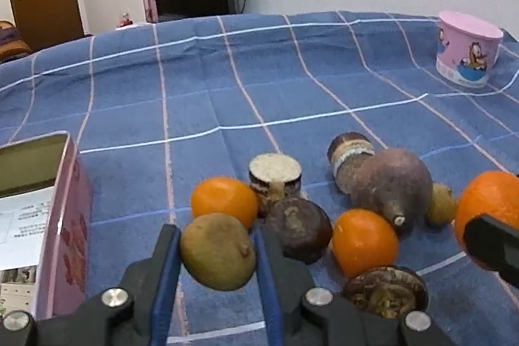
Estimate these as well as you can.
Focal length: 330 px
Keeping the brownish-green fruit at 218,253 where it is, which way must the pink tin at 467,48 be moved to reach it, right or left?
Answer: Left
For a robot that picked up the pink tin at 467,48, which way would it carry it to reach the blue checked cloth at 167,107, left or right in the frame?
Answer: Left
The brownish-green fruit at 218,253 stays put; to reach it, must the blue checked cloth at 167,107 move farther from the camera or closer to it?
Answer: Closer
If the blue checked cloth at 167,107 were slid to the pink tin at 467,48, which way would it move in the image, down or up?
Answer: Up
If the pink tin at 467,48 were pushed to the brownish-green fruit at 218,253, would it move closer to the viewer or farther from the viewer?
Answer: Closer
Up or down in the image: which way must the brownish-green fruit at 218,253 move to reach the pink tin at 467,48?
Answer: Up
